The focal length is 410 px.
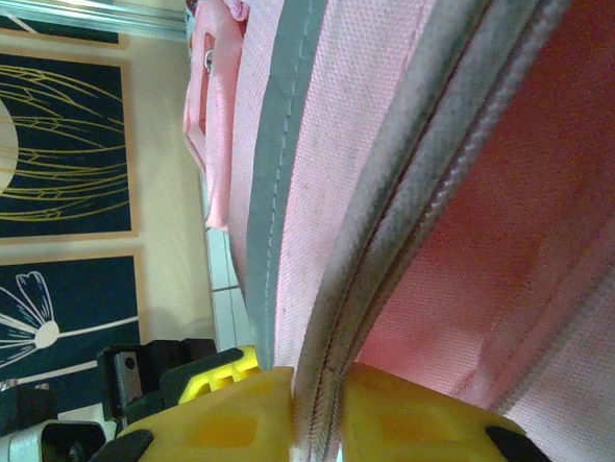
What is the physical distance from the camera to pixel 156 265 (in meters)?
0.724

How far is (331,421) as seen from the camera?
82mm

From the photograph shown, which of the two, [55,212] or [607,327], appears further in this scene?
[55,212]

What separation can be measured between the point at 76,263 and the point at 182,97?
36.0 centimetres

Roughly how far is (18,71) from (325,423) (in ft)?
2.730

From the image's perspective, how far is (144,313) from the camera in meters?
0.703

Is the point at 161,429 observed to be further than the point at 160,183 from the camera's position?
No

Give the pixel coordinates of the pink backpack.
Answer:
[495,190]

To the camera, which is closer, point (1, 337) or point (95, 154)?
point (1, 337)

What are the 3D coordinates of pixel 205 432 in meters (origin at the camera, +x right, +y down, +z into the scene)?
(-0.018, 0.035, 0.071)

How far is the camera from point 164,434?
0.206ft

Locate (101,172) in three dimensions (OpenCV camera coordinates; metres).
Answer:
(-0.358, -0.101, 0.712)

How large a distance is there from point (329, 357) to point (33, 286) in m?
0.712

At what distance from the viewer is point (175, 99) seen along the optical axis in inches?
30.94

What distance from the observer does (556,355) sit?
10.3 centimetres

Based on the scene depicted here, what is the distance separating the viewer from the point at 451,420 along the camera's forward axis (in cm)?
6.5

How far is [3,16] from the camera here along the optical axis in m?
0.685

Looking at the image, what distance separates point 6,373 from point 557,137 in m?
0.753
